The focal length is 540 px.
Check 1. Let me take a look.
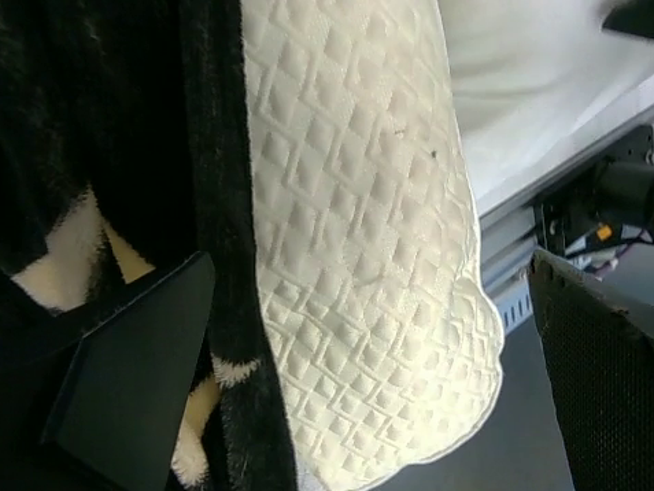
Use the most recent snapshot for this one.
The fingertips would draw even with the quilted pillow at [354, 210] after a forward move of 3.8 centimetres.
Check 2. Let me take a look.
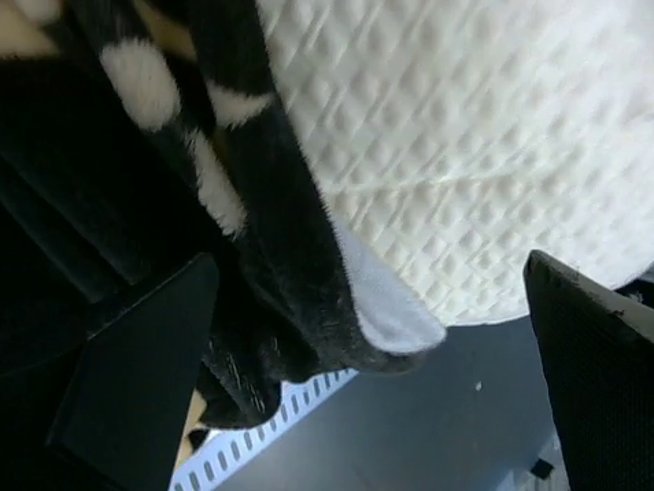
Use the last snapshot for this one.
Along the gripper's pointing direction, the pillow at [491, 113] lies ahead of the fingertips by 5.8 centimetres.
